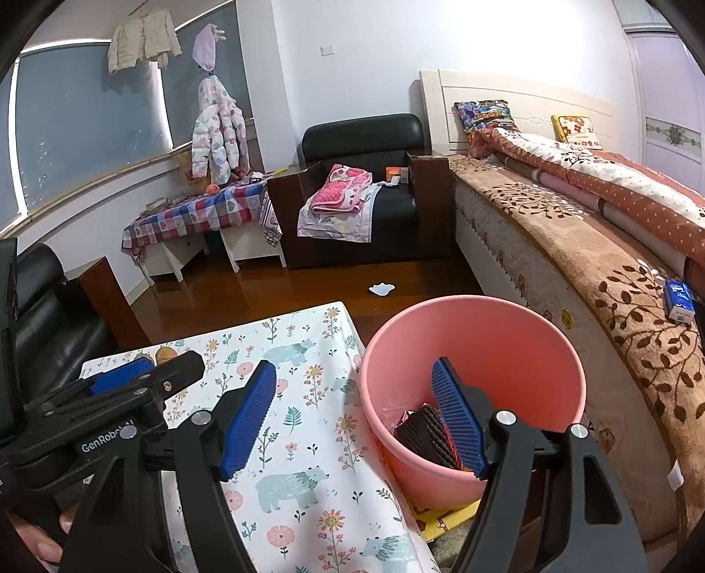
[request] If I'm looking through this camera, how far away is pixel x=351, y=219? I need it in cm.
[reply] 128.5
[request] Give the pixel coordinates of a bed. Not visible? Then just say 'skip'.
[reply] x=576, y=247
